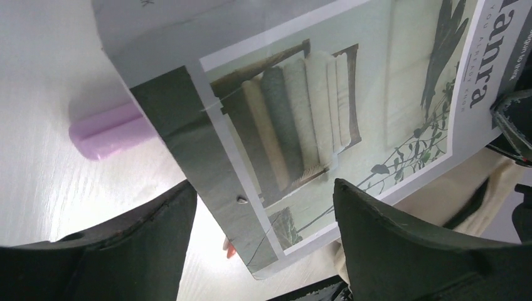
Is the pink cylinder at pixel (110, 132) right of the gripper or left of it? Left.
gap between jaw tips and the bag at pixel (464, 188)? Round it. 28 centimeters.
how far away is the pink cylinder at pixel (110, 132) from the camera in this shot
Round it. 14 centimeters.
